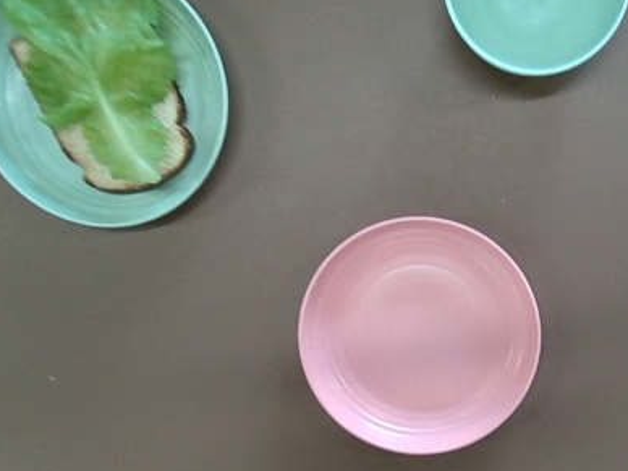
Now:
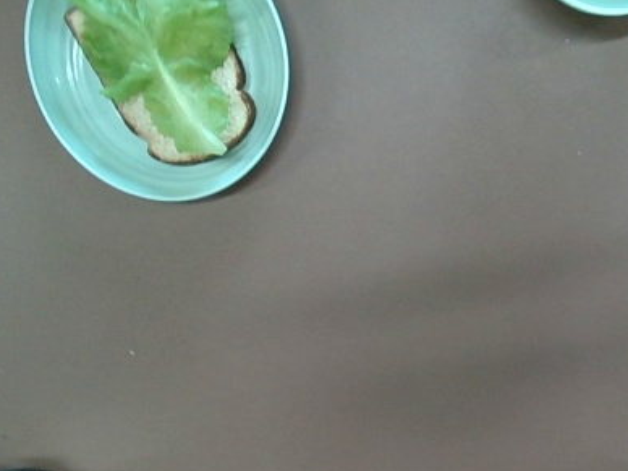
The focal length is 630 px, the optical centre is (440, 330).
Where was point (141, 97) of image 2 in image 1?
[80, 126]
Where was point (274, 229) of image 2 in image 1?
[206, 259]
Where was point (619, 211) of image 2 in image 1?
[539, 256]
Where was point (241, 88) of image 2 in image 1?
[181, 123]
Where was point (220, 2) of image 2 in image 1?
[165, 42]
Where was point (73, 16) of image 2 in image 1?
[18, 46]
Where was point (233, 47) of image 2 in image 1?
[175, 85]
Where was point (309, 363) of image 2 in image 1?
[235, 394]
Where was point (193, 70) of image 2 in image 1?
[133, 103]
